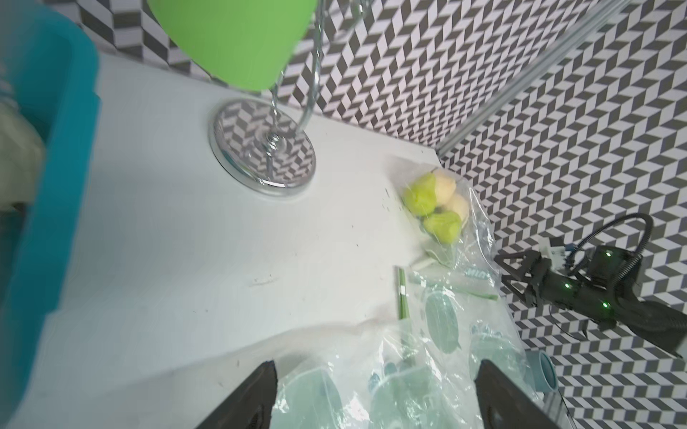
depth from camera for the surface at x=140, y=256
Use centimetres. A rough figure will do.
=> 24
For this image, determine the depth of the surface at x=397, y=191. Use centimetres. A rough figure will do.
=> 58
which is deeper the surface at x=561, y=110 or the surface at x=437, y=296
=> surface at x=561, y=110
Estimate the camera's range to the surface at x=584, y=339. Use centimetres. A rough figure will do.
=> 59
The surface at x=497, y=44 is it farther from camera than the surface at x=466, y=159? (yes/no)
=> No.
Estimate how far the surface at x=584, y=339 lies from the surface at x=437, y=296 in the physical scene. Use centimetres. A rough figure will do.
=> 43
